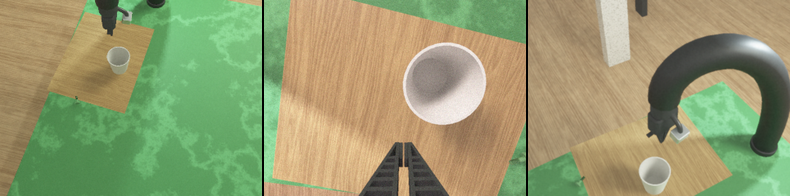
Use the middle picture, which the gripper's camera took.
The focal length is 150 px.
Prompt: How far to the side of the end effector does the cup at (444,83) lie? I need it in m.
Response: right 0.069 meters

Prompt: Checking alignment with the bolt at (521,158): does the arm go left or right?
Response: right

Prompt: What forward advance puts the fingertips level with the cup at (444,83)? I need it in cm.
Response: 15.8 centimeters

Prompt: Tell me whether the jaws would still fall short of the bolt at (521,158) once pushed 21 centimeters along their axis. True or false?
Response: false

